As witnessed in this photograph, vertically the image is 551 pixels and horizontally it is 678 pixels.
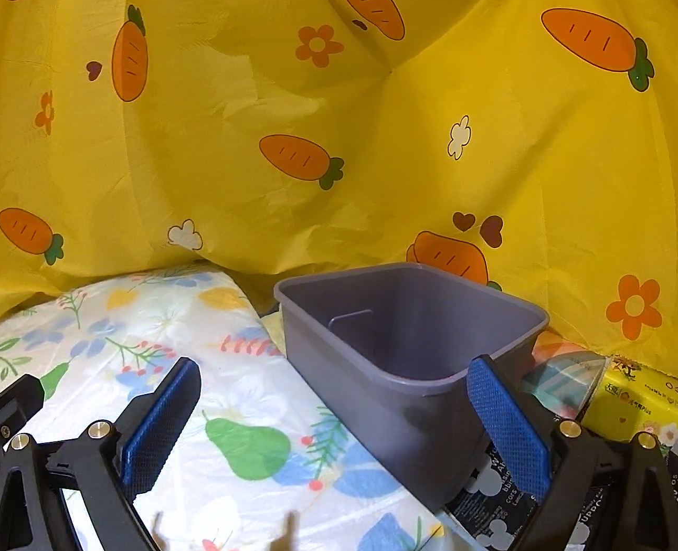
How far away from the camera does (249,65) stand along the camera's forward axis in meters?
0.48

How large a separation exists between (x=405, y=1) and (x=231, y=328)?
542mm

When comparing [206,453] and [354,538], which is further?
[206,453]

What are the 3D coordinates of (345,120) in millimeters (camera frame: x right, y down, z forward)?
(12, -290, 560)

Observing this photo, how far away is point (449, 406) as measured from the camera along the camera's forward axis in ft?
0.66

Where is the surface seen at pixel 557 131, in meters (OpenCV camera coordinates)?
(0.281, -0.182, 0.316)

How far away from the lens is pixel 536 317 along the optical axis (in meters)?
0.30

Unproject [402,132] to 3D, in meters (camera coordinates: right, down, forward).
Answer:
(0.118, -0.261, 0.545)

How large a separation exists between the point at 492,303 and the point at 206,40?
2.062ft

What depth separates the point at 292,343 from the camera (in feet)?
1.09

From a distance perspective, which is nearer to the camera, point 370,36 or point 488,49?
point 488,49

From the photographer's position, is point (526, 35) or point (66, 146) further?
point (66, 146)

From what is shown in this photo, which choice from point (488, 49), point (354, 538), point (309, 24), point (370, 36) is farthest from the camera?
point (370, 36)

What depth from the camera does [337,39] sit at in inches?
17.83

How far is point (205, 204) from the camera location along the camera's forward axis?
19.97 inches

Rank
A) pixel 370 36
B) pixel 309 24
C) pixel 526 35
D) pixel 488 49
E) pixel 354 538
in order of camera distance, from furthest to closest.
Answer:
pixel 370 36
pixel 309 24
pixel 488 49
pixel 526 35
pixel 354 538

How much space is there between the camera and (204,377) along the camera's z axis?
312 millimetres

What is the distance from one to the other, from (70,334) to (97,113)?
0.34 metres

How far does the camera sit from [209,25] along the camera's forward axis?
419 millimetres

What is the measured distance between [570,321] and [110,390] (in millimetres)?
582

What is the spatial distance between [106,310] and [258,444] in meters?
0.36

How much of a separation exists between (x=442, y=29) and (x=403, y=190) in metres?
0.30

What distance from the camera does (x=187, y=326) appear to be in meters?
0.39
